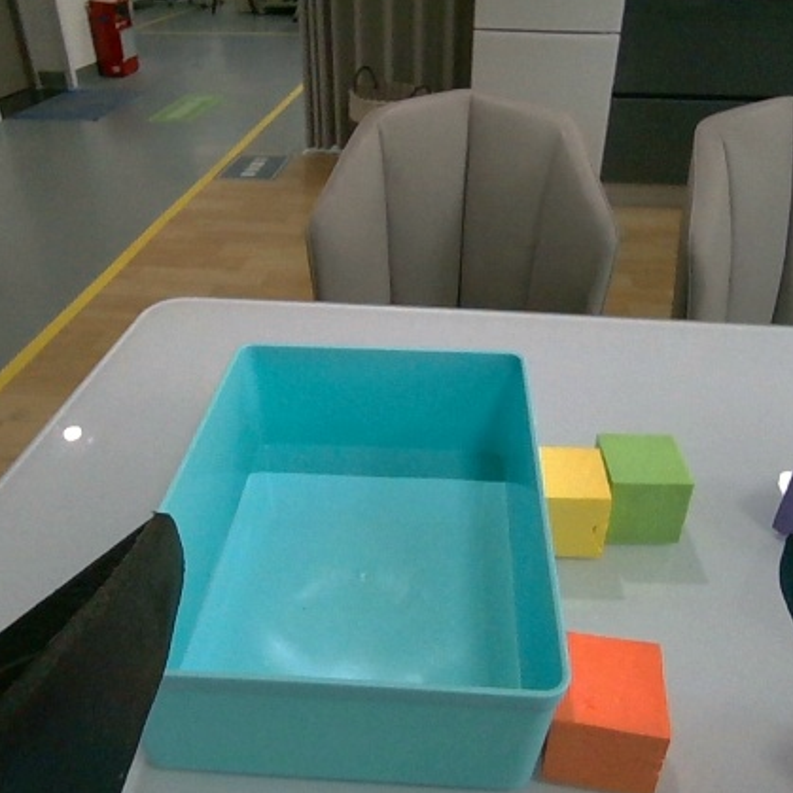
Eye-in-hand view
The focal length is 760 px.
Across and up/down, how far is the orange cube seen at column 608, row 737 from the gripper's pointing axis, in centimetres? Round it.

10 right and 29 down

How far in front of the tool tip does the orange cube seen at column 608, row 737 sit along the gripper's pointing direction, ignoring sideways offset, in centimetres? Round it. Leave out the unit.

17

